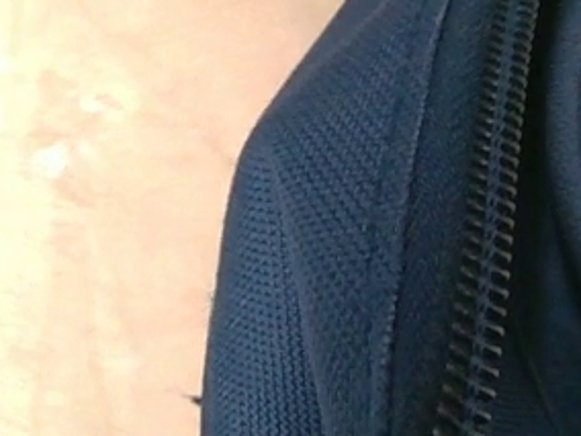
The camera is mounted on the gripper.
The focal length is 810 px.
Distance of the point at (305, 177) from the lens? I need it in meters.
about 0.083 m
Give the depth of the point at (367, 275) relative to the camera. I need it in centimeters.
about 7.2 cm
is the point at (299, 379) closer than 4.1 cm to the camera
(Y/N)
N
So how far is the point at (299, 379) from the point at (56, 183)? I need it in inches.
about 5.6 in
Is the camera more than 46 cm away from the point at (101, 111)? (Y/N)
N
